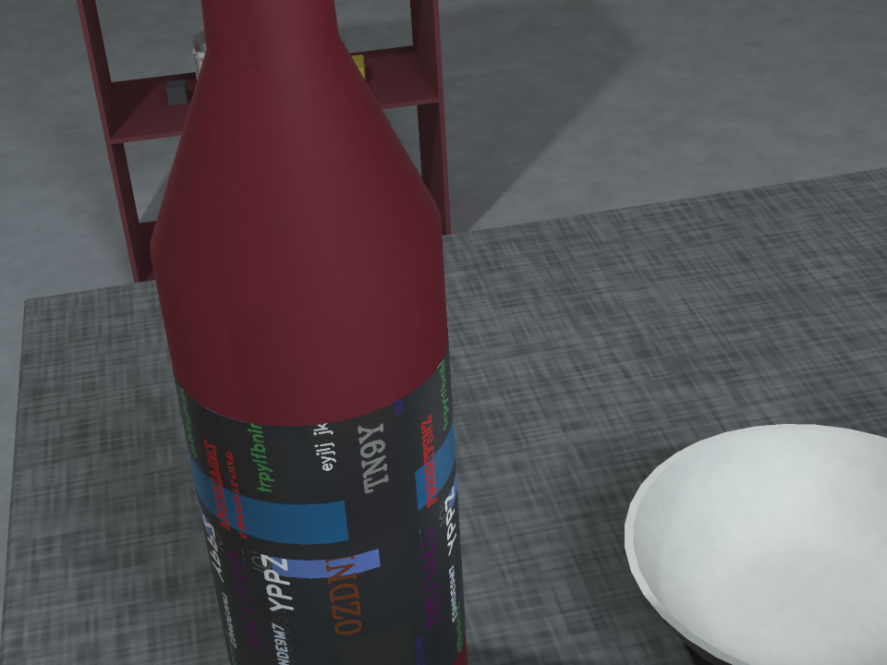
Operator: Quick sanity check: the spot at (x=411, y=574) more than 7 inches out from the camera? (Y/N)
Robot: Y
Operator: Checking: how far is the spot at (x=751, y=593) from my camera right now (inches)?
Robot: That's 19.4 inches.
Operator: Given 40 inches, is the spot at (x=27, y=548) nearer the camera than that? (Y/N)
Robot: Y
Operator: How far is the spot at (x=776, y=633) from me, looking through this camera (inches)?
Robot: Maybe 18.7 inches.
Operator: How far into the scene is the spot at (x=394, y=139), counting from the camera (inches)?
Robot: That's 13.5 inches.
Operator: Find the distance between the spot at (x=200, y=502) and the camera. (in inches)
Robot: Roughly 15.2 inches.
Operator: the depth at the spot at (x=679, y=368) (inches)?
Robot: It's 24.3 inches away.
